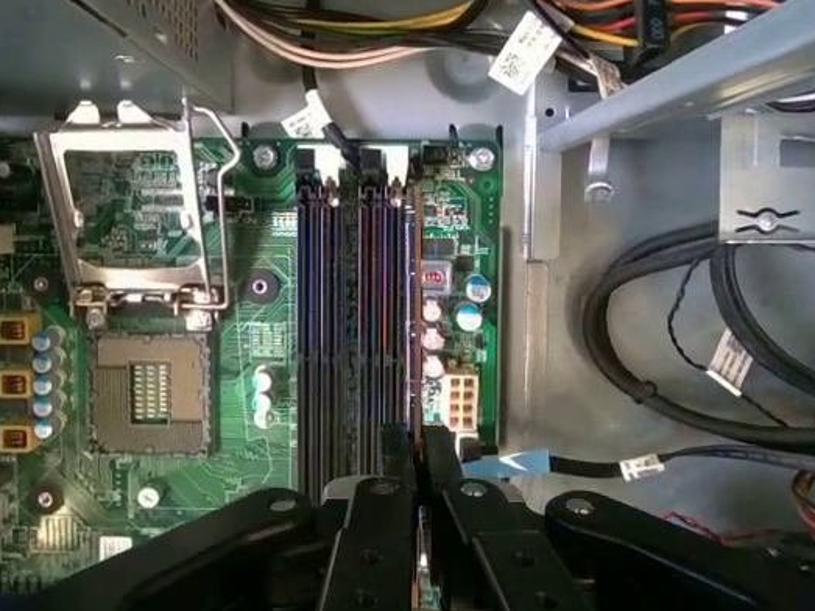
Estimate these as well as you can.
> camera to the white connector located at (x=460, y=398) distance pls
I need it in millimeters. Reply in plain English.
The z-distance from the camera to the white connector located at (x=460, y=398) is 199mm.
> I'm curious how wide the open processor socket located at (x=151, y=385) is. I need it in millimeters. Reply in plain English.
The open processor socket located at (x=151, y=385) has a width of 39mm.
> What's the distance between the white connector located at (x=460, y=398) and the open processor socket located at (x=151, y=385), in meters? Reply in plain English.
The distance of the white connector located at (x=460, y=398) from the open processor socket located at (x=151, y=385) is about 0.104m.
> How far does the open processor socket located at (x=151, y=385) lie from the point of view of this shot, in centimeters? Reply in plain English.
The open processor socket located at (x=151, y=385) lies at roughly 20.8cm from the camera.
